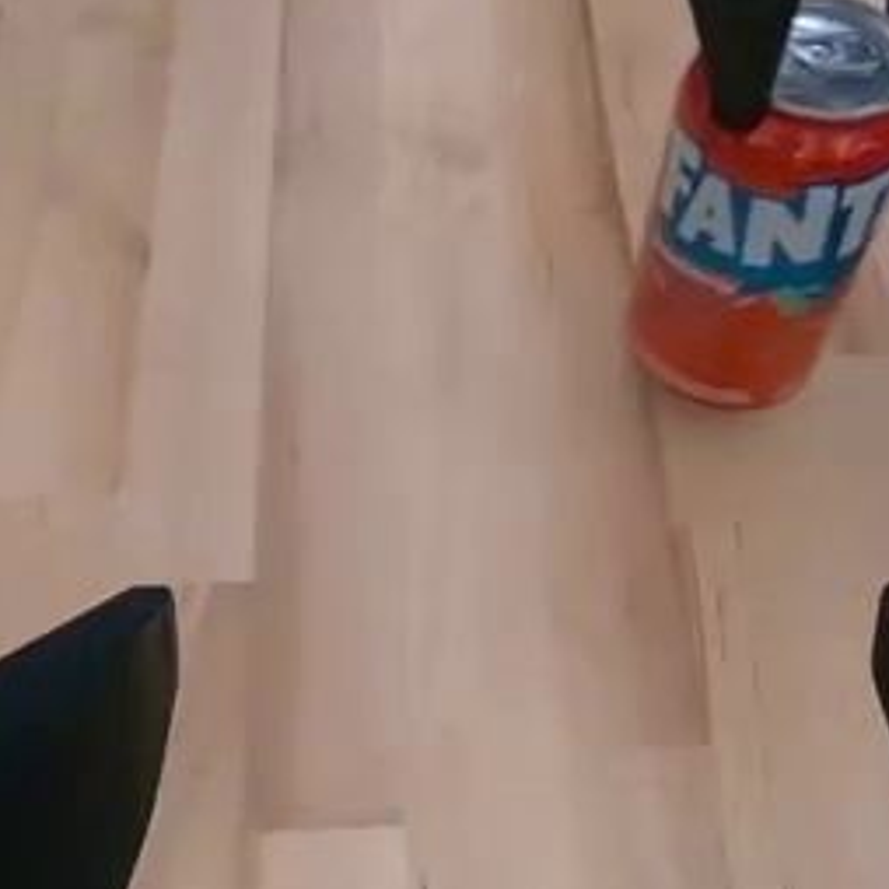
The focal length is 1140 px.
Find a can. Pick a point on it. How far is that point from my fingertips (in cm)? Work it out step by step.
Where the fingertips would meet: pixel (546, 623), depth ~ 10.9 cm
Can: pixel (771, 197), depth ~ 30.2 cm
Ahead = object depth - fingertip depth = 30.2 - 10.9 = 19.3 cm
Right of the fingertips ~ 7.9 cm
Down from the fingertips ~ -8.1 cm
Total distance = sqrt(ahead**2 + right**2 + down**2) = sqrt(19.3**2 + 7.9**2 + (-8.1)**2) = 22.4 cm
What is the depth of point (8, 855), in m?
0.073
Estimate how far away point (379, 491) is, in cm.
38.5
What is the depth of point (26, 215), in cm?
45.0
